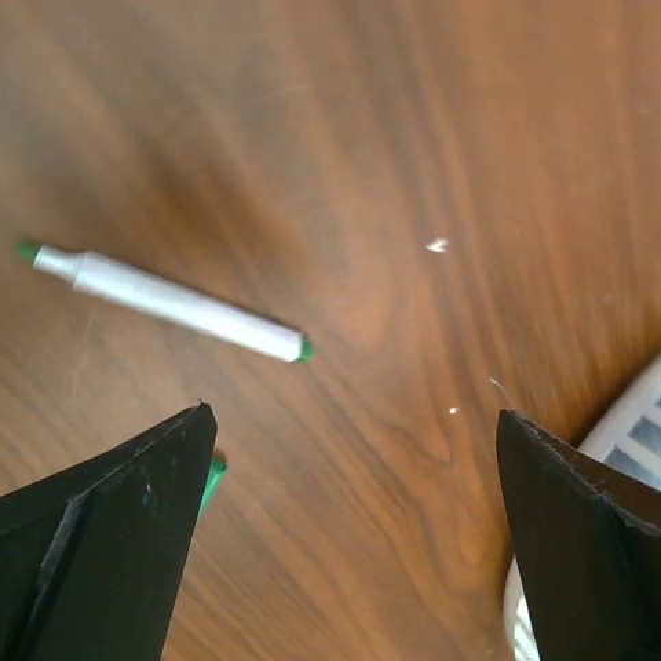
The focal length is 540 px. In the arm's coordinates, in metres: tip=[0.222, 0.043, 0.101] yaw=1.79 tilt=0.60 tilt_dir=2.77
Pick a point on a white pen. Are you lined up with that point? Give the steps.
White pen: pixel (95, 274)
Where the gripper would land if it went straight down: (284, 324)
Gap right in the picture ~ -0.068 m
Gap up in the picture ~ 0.027 m
Picture right, in the arm's axes = (cos(yaw), sin(yaw)) = (cos(1.79), sin(1.79)) = (-0.217, 0.976)
Picture up, in the arm's axes = (-sin(yaw), cos(yaw)) = (-0.976, -0.217)
Move = gap right * picture right + gap up * picture up = -0.068 * (-0.217, 0.976) + 0.027 * (-0.976, -0.217) = (-0.012, -0.072) m
New position = tip + move = (0.222, 0.043) + (-0.012, -0.072) = (0.210, -0.029) m
Distance to move = sqrt((-0.012)**2 + (-0.072)**2) = 0.073 m
Lined up (within 0.02 m)? 0.073 >= 0.02, so no
